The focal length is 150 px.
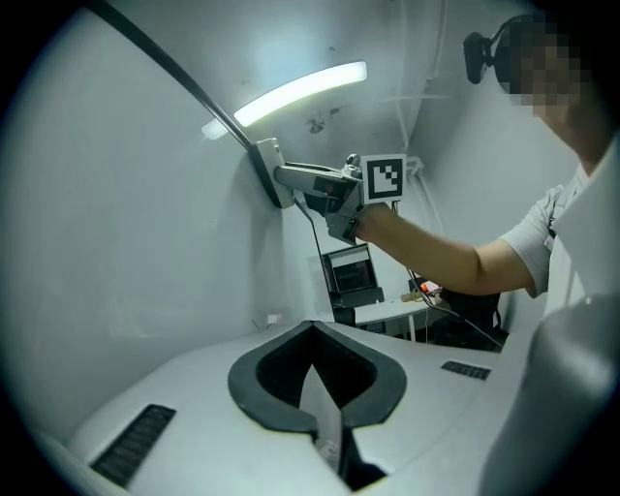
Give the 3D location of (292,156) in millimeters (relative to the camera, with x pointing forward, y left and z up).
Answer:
(2016, 274, 1400)

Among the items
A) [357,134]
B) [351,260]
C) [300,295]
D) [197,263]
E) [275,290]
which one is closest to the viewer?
[197,263]

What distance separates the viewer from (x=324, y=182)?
196 millimetres

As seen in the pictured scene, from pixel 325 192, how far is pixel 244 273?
0.153 metres

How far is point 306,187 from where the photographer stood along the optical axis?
0.665ft

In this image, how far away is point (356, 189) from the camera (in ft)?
0.618

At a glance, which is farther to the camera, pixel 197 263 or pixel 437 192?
pixel 437 192

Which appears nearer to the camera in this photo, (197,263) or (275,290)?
(197,263)

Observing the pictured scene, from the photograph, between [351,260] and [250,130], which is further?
[351,260]

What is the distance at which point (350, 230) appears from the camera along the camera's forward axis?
0.819 feet

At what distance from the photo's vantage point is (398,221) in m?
0.210

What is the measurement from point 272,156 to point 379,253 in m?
2.511

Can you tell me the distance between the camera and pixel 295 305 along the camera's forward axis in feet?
0.747

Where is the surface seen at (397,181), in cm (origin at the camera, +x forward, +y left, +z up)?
(17.8, -12.3, 9.3)

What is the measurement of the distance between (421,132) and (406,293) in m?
2.800

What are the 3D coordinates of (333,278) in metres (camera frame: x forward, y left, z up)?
(2.591, -0.427, -0.555)

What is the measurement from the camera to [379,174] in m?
0.175

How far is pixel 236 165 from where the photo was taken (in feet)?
0.488

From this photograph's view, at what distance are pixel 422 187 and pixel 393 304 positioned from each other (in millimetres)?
2052

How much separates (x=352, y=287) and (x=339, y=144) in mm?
2362

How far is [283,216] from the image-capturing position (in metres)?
0.273

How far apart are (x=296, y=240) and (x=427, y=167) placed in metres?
3.091

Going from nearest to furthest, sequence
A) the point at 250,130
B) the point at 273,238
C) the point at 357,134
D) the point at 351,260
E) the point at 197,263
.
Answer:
the point at 197,263 → the point at 273,238 → the point at 250,130 → the point at 357,134 → the point at 351,260
